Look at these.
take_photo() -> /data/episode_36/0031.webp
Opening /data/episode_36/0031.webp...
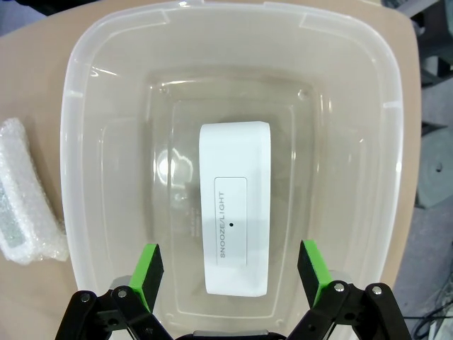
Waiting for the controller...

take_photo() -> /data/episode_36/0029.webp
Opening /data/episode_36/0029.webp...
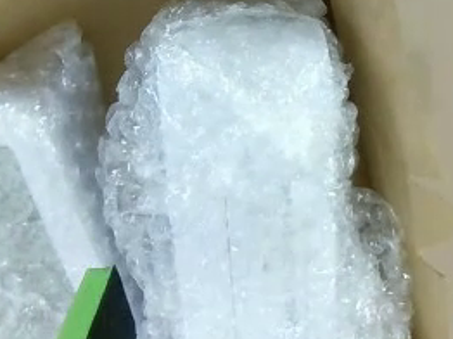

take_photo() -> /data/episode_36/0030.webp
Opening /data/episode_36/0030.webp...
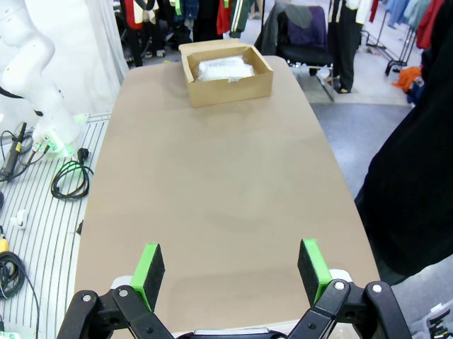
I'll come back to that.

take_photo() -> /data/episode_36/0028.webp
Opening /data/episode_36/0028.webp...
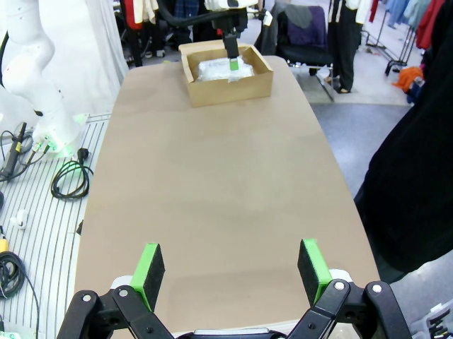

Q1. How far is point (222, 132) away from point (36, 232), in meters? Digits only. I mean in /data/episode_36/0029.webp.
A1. 0.077

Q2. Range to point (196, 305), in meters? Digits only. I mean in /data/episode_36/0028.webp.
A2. 0.402

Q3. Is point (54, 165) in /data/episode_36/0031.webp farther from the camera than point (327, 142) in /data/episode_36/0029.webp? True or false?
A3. True

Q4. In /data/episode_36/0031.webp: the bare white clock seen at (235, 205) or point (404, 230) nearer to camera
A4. bare white clock seen at (235, 205)

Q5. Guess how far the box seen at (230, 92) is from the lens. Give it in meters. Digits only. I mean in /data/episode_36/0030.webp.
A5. 0.708

